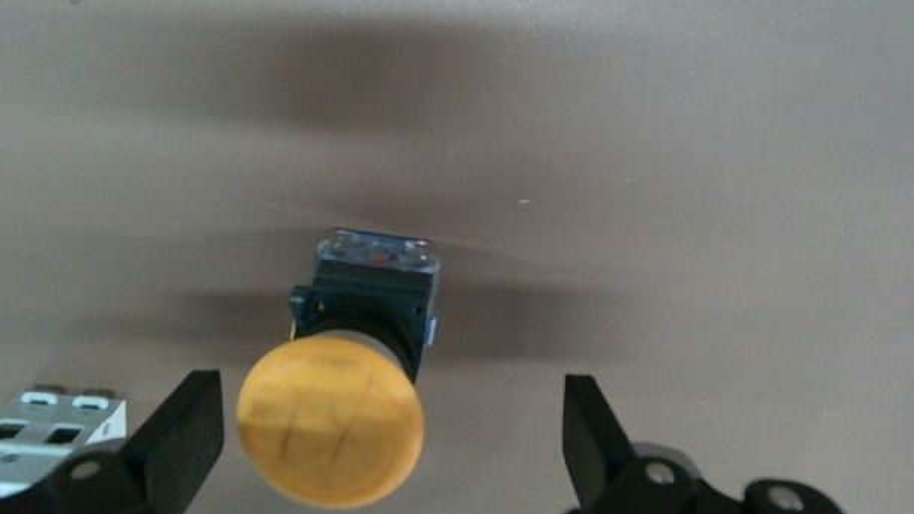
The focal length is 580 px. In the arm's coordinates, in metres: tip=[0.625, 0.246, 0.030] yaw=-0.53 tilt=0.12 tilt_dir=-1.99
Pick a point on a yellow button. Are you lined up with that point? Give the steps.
Yellow button: pixel (331, 415)
Spot straight below the gripper: (398, 389)
Error right in the image ≈ -0.011 m
Error up in the image ≈ 0.025 m (measured in the arm's xy plane; from this camera angle, the point appears below the landing spot)
Image right, in the arm's axes = (cos(yaw), sin(yaw)) = (cos(-0.53), sin(-0.53)) = (0.863, -0.506)
Image up, in the arm's axes = (-sin(yaw), cos(yaw)) = (0.506, 0.863)
Move = error right × image right + error up × image up = -0.011 × (0.863, -0.506) + 0.025 × (0.506, 0.863) = (0.003, 0.027) m
Goal = tip + move = (0.625, 0.246) + (0.003, 0.027) = (0.628, 0.273) m
Distance to move = √(0.003² + 0.027²) = 0.027 m
Lined up (within 0.02 m)? 0.027 ≥ 0.02, so no
